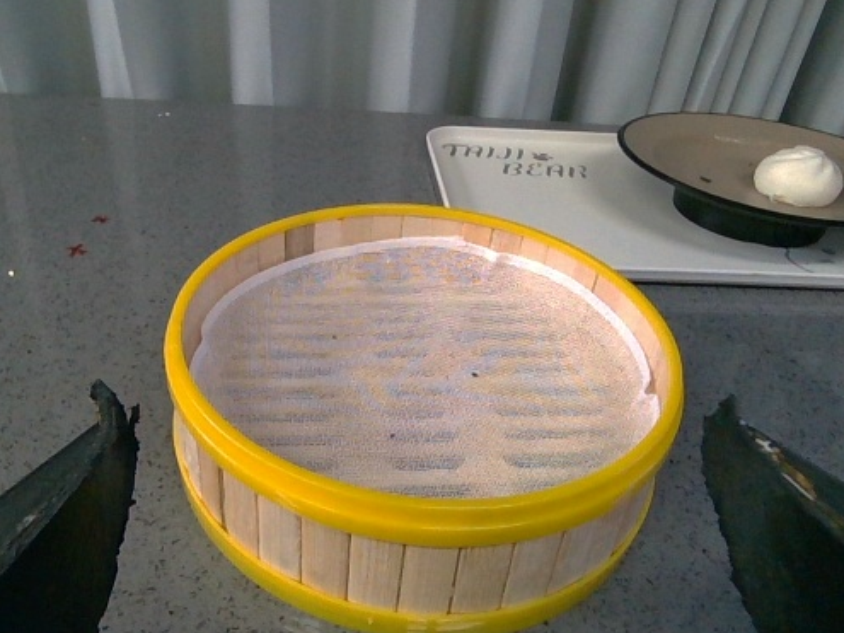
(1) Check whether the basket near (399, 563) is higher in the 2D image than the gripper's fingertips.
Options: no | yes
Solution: no
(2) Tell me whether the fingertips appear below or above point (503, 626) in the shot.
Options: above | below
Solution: above
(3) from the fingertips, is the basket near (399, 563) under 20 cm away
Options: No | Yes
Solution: Yes
